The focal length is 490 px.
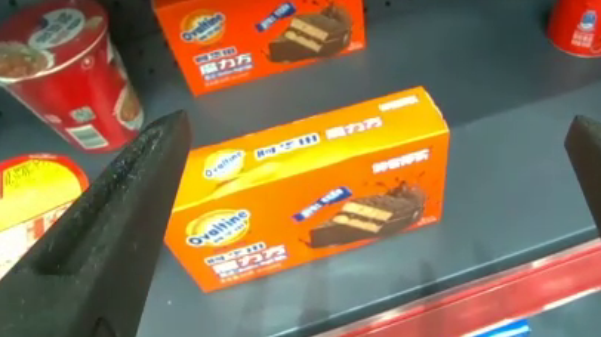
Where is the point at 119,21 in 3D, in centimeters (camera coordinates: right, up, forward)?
(-15.8, 13.0, 44.0)

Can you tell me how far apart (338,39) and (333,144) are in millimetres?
220

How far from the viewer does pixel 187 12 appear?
1.326ft

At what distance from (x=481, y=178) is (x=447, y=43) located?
164 millimetres

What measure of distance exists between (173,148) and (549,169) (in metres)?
0.331

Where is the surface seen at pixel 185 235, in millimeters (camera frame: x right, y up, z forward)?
(-63, -38, 282)

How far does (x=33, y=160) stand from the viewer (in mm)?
292

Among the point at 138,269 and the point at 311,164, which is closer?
the point at 138,269

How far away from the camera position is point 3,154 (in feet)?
1.506

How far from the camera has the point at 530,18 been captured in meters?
0.468

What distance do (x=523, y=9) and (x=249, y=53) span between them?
0.281m

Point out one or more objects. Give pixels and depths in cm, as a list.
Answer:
- orange cake box [310,186]: 27.8 cm

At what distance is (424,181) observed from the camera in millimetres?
303

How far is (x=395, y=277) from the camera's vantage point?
0.329 metres

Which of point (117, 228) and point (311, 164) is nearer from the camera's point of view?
point (117, 228)

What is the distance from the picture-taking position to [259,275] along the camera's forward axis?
34.0cm

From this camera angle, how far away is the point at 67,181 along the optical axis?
0.280 m

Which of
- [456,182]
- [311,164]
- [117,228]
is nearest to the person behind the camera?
[117,228]
